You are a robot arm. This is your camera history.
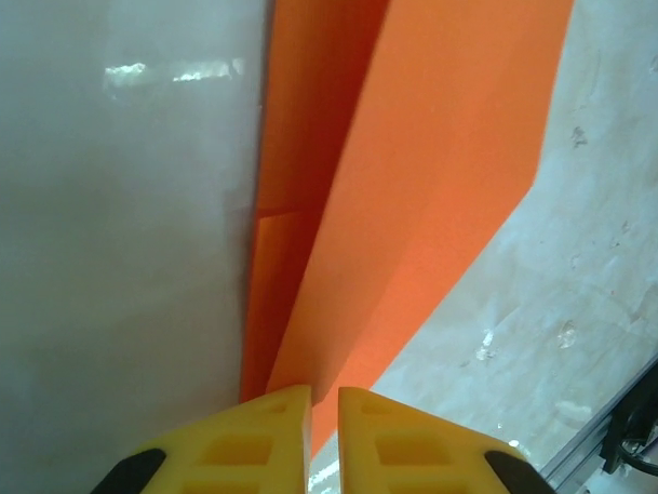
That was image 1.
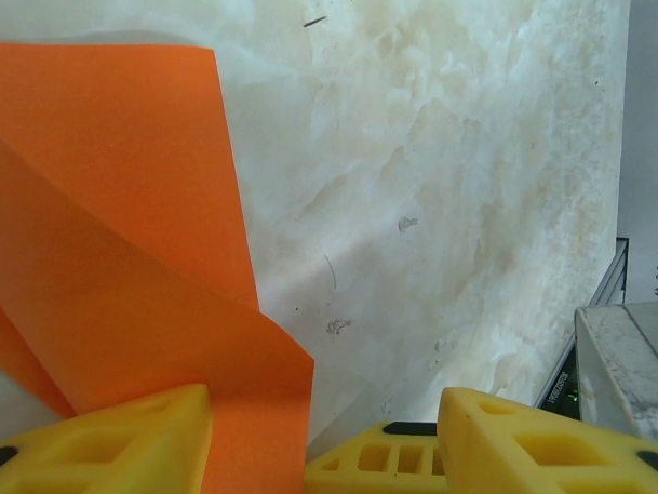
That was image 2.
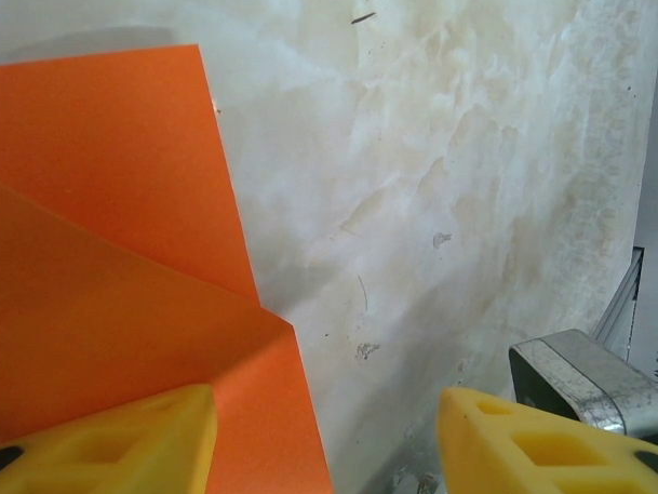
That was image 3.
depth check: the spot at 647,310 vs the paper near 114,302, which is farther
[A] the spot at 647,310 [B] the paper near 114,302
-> A
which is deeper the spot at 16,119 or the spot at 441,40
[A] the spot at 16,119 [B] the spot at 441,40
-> B
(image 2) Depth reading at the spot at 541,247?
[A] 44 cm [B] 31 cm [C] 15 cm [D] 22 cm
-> B
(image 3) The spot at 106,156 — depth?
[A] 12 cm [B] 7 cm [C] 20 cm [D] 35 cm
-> B
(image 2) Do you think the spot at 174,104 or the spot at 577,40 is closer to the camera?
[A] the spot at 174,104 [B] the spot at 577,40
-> A
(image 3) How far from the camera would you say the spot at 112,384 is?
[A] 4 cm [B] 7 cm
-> B
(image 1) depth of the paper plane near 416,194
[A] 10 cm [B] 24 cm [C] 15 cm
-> A
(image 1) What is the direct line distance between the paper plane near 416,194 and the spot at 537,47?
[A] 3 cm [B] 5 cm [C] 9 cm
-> B
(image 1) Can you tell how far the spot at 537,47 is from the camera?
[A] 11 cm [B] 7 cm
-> A
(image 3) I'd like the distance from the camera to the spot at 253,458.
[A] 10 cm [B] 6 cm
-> A
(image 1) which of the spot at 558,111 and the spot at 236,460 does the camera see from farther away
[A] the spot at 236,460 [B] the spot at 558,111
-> B
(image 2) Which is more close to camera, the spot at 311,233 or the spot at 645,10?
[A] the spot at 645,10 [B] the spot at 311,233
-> B
